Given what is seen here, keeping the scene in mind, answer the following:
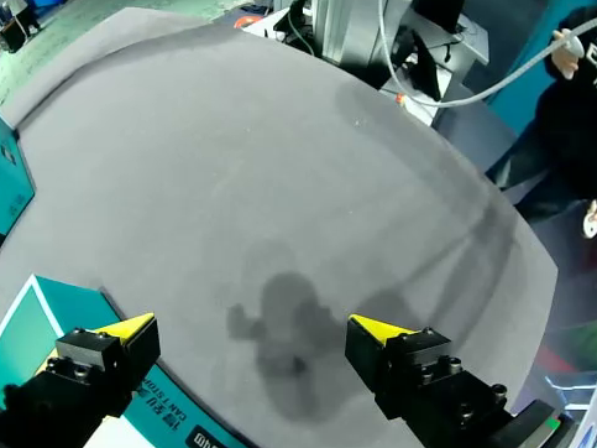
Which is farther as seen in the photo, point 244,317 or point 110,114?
point 110,114

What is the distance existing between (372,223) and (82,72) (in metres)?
0.832

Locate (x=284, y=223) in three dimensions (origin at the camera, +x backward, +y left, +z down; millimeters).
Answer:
(-364, 19, -1)

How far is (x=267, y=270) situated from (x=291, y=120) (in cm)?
25.5

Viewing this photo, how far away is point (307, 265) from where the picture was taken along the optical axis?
347 millimetres

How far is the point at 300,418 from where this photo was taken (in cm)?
27.6

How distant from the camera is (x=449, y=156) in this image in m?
0.444

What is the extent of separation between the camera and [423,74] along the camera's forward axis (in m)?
0.823

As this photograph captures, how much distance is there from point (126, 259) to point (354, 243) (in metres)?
0.331

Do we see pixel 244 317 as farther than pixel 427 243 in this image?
No

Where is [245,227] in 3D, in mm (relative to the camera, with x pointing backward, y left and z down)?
(-356, 73, 4)

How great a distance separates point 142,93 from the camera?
1.401 feet

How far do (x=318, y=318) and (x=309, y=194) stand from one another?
0.573ft

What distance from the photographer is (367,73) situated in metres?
0.838

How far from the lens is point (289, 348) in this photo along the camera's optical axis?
0.309 m

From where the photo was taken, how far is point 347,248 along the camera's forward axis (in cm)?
36.2

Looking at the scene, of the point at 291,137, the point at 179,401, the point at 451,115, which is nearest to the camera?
the point at 179,401

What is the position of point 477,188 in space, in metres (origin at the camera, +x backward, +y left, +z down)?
(-0.429, -0.361, -0.069)

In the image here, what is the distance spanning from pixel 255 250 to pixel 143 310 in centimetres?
17.9

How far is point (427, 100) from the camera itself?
2.678 ft

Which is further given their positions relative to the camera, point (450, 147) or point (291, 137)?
point (450, 147)

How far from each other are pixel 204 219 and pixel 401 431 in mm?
438

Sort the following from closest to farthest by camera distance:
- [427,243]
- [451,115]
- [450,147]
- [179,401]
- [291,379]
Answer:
[179,401], [291,379], [427,243], [450,147], [451,115]
